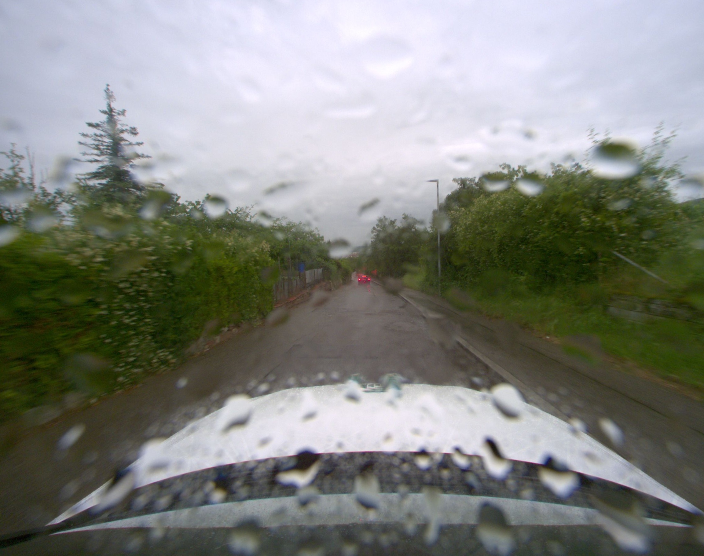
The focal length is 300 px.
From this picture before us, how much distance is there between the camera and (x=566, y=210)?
19.7ft

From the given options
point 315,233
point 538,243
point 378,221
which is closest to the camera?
point 538,243

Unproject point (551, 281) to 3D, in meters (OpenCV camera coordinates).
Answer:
(5.17, 0.08, 7.35)

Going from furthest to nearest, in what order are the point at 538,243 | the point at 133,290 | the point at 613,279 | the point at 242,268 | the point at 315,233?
the point at 315,233
the point at 242,268
the point at 538,243
the point at 613,279
the point at 133,290

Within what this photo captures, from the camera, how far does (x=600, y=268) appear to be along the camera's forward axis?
5538 millimetres

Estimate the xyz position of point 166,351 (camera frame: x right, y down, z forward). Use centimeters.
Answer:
(-303, 120, 513)

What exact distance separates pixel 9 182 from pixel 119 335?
10868 mm

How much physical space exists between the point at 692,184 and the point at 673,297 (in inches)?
140

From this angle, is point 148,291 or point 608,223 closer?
point 148,291

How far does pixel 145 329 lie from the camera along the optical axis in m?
4.70

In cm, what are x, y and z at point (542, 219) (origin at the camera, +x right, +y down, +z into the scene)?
(458, -138, 678)

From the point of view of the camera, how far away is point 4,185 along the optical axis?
10405 mm

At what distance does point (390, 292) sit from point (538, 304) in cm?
1783

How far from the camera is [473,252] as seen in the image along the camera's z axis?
34.6ft

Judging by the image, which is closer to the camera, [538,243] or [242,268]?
[538,243]

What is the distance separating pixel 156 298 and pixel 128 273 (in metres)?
0.64

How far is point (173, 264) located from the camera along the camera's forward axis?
16.9ft

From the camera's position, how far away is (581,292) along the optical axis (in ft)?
19.3

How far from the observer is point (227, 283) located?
291 inches

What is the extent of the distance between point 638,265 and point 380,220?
131 ft

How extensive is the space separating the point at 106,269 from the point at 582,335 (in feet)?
23.5

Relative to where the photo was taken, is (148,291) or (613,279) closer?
(148,291)

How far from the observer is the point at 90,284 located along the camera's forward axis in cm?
387
